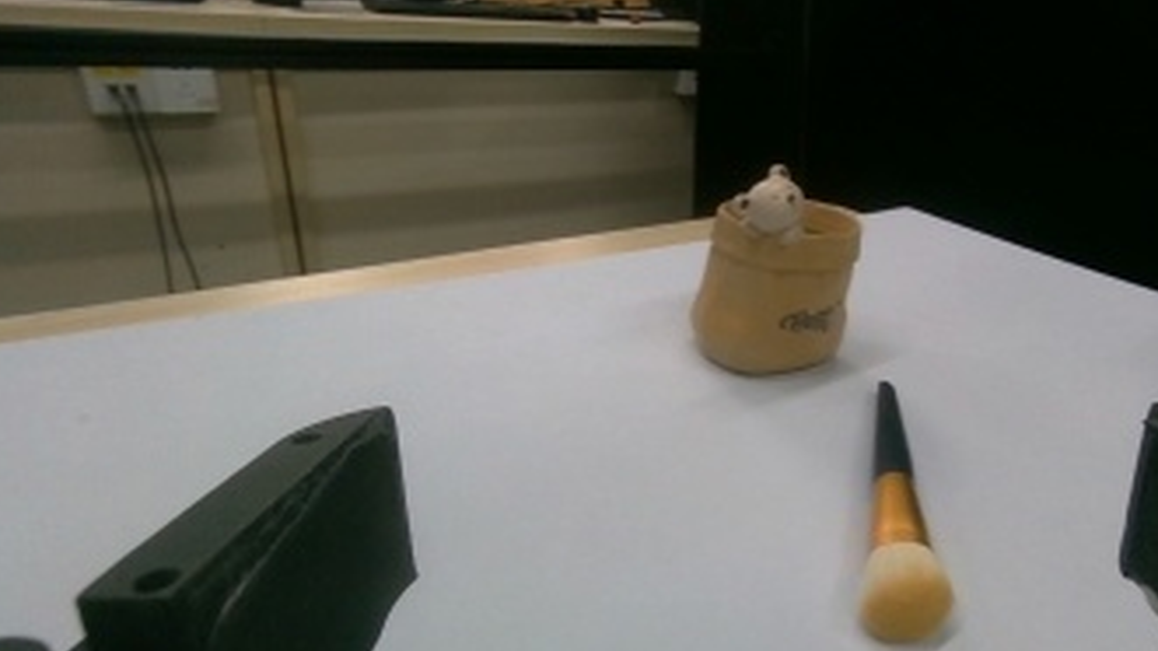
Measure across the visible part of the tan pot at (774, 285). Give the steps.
Physical span ≈ 7.6 cm
Opposite edges: (701, 288), (848, 288)
Span in the image = 848 − 701 = 147 px
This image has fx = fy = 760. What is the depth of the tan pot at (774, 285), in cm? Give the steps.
Depth = focal length × physical span / span in the image = 760 × 7.6 / 147 = 39.3 cm
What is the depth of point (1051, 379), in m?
0.422
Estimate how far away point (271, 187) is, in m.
1.378
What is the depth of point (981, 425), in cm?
37.0
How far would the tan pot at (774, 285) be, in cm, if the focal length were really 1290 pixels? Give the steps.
Depth = focal length × physical span / span in the image = 1290 × 7.6 / 147 = 66.7 cm
